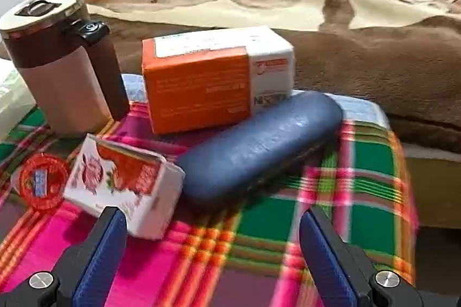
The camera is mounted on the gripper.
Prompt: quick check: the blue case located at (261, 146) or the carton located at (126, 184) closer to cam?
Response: the carton

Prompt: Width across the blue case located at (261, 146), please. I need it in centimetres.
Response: ~5.1 cm

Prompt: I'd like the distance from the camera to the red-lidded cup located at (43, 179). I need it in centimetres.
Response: ~23.6 cm

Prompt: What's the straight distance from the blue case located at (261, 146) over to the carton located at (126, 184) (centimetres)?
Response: ~10.1 cm

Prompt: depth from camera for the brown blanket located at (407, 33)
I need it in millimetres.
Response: ~474 mm

